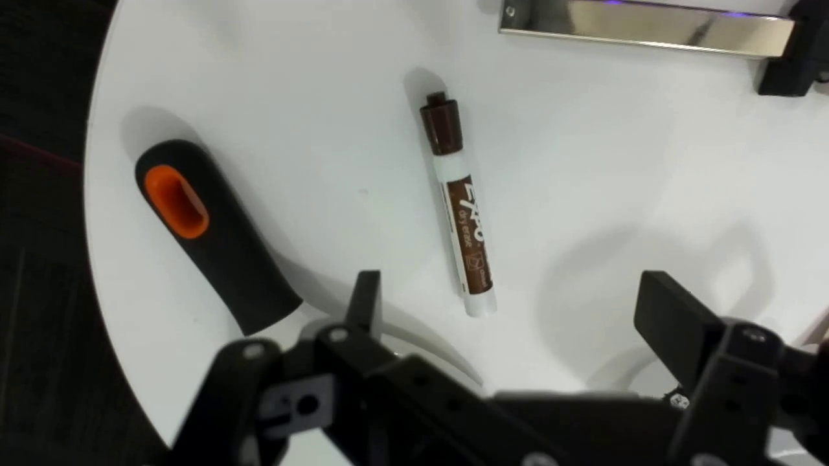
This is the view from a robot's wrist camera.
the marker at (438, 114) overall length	12 cm
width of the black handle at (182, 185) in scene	3 cm
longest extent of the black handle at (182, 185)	10 cm
